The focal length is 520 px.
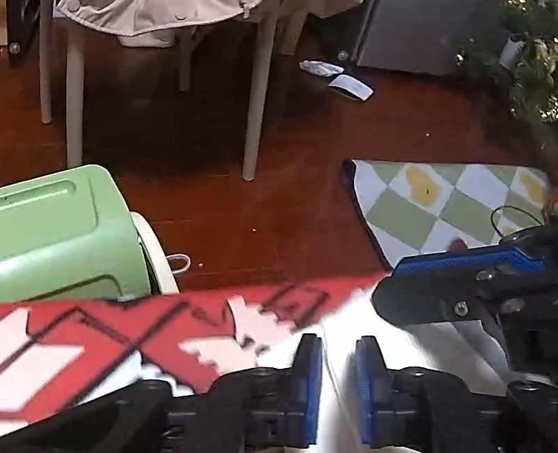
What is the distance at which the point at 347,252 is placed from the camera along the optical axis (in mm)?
924

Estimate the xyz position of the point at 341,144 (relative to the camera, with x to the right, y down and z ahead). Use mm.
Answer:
(140, -186, 1156)

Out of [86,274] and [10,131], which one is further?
[10,131]

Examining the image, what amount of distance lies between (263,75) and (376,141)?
420mm

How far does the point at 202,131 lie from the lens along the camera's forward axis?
1102 millimetres

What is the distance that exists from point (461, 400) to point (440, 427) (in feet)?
0.04

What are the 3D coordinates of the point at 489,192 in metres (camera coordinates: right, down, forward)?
(0.486, -0.080, 1.124)

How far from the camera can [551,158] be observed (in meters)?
1.20

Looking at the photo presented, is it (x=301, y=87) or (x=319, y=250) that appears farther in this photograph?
(x=301, y=87)

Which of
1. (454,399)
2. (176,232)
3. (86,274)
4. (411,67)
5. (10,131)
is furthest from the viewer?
(411,67)

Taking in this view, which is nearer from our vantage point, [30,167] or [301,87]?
[30,167]

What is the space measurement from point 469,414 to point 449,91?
1535mm

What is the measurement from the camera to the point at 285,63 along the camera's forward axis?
4.529 ft

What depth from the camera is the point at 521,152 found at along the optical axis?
1299 mm

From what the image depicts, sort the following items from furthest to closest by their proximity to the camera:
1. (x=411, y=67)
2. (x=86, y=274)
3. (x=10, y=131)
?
(x=411, y=67) > (x=10, y=131) > (x=86, y=274)

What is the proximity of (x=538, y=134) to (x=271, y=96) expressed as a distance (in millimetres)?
708

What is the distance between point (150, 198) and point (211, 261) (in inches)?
7.11

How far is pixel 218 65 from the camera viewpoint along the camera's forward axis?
1312mm

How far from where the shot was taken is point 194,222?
0.91 metres

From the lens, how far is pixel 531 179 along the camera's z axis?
1.20 metres

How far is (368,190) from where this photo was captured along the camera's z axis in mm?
1042

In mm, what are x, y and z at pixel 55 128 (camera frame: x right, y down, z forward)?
(-487, -208, 1028)
